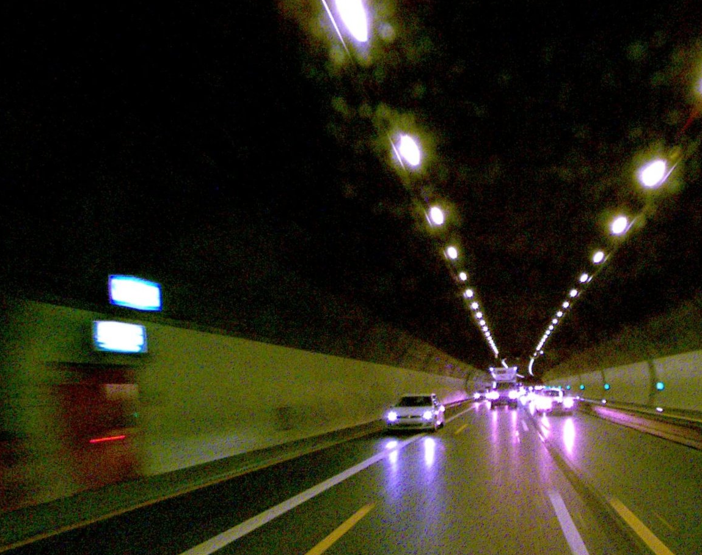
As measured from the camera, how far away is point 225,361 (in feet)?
49.5

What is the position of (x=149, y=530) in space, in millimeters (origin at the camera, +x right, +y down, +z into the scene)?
(-2493, 3251, 7618)

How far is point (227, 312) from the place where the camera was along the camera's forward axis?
47.8ft

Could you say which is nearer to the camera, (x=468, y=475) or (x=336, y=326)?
(x=468, y=475)

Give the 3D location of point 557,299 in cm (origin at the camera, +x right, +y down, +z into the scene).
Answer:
(1480, 123, 3828)

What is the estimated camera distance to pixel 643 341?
32.8 metres

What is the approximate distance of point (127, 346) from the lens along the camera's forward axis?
1086 cm

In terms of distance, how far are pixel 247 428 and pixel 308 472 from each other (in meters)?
4.33

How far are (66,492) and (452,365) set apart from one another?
5028 centimetres

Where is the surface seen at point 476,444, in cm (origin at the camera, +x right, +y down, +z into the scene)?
(360, 472, 1536)

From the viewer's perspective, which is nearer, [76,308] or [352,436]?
[76,308]

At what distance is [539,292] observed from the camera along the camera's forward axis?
36.6 m

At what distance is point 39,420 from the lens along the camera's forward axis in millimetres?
9797

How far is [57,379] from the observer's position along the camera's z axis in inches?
405

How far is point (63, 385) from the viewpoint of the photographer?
34.2ft

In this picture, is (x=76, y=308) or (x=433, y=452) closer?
(x=76, y=308)

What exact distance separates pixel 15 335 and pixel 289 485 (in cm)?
454

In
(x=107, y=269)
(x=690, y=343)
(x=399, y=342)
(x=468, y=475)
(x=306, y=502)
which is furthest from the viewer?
(x=399, y=342)

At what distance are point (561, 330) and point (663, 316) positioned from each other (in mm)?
28877

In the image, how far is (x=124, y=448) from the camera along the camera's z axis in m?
11.4

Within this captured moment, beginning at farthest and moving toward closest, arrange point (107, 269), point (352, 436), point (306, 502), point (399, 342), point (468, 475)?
point (399, 342) > point (352, 436) > point (107, 269) > point (468, 475) > point (306, 502)

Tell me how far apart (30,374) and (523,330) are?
57796mm

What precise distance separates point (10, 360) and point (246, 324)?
655cm
